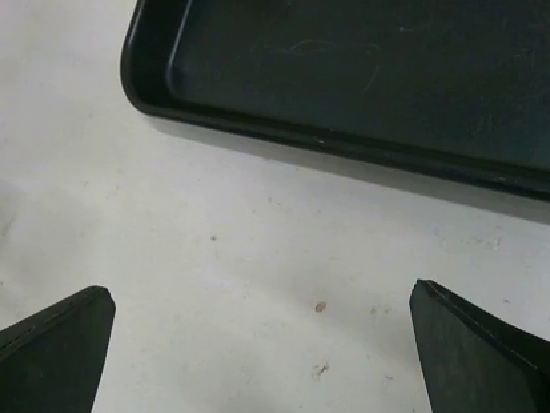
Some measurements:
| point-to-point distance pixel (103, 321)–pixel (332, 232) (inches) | 4.8 |
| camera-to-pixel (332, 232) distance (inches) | 9.4 |
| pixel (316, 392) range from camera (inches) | 8.9 |
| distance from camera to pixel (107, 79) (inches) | 13.4 |
